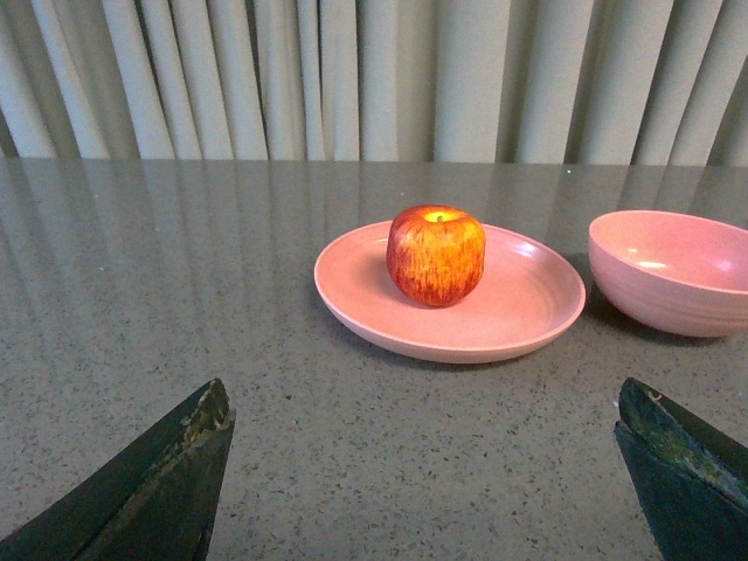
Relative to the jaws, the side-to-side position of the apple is 1.3 inches to the right.
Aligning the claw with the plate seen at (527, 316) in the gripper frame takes 3.9 inches to the right and 4.4 inches down.
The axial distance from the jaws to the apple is 7.8 inches.
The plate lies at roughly 12.9 inches from the camera.
